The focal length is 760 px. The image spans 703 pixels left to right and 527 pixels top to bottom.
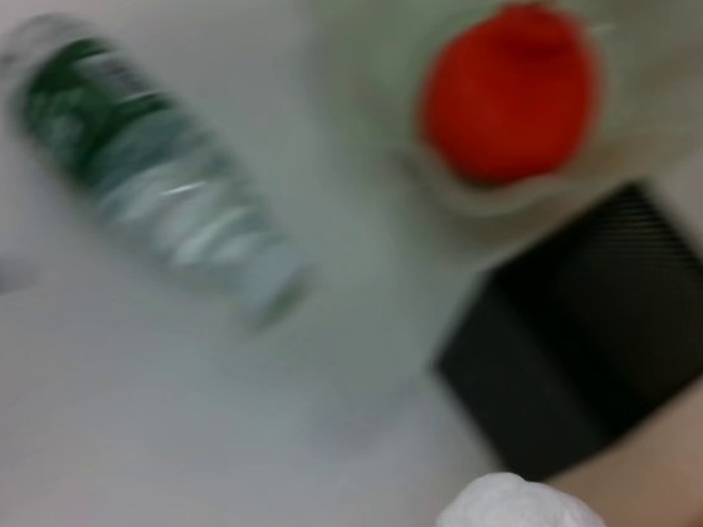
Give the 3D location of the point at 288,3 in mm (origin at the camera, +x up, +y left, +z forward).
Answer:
(149, 36, 437)

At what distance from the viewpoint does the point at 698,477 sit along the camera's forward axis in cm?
34.6

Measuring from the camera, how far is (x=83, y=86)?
330 millimetres

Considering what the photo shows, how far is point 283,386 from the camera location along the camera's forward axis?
1.146 ft

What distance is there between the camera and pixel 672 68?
0.380 m

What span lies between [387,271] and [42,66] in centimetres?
18.3

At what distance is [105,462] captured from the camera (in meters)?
0.331

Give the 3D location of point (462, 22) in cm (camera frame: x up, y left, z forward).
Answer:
(13.8, -6.3, 43.5)

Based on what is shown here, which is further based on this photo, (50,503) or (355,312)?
(355,312)

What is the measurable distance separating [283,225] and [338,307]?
0.051 metres

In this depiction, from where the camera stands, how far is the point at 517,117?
354 mm

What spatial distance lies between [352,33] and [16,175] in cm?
18.8

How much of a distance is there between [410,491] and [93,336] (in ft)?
0.523

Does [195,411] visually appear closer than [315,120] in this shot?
Yes

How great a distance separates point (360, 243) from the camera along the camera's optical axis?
0.381m

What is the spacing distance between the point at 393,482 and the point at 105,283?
0.534 feet

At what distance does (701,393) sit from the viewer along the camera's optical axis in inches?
14.25

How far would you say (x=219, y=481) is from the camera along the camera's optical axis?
0.331 m

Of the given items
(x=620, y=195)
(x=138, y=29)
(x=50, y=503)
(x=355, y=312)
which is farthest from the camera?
(x=138, y=29)

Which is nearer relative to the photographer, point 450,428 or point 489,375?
point 489,375

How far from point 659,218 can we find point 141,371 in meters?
0.228

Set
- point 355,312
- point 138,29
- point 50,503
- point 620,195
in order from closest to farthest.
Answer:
point 620,195 < point 50,503 < point 355,312 < point 138,29

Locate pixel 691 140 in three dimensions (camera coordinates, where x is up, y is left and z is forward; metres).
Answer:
(0.068, -0.186, 0.418)
